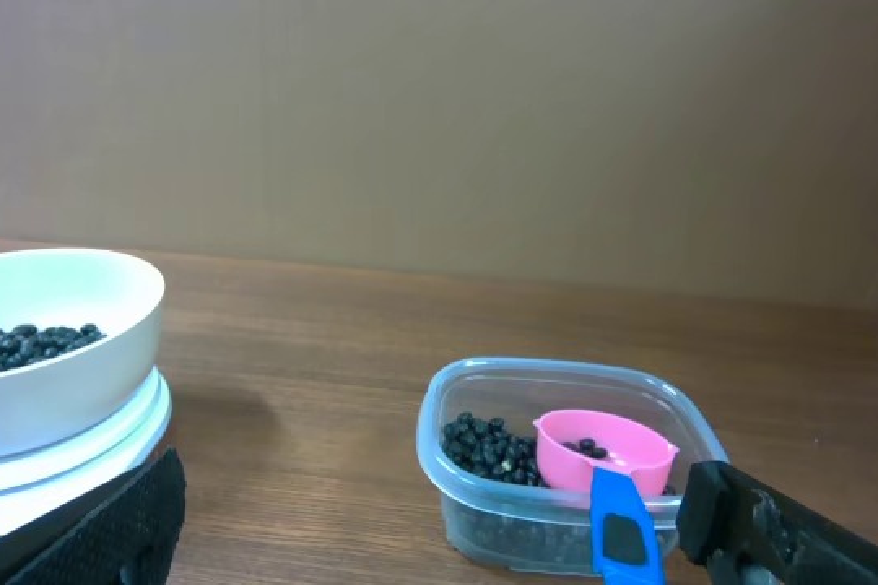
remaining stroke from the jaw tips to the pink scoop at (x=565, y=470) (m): 0.138
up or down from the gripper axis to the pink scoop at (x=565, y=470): down
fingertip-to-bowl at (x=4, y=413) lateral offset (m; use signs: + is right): -0.212
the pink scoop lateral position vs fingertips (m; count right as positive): +0.063
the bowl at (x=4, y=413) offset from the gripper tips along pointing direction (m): 0.132
